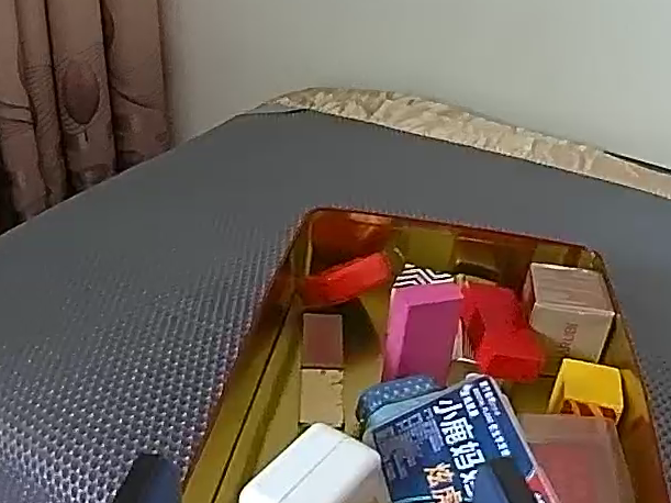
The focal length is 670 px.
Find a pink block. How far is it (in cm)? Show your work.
Position in the image: (424, 314)
Edges: (387, 328), (456, 334)
Apparent size = √((456 - 387)² + (334 - 328)²) = 69 px
True size ≈ 3.4 cm
Depth = focal length × true size / apparent size = 670 × 3.4 / 69 = 33.0 cm
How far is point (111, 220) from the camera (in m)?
0.499
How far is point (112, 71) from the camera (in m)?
0.888
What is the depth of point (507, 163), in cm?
61.6
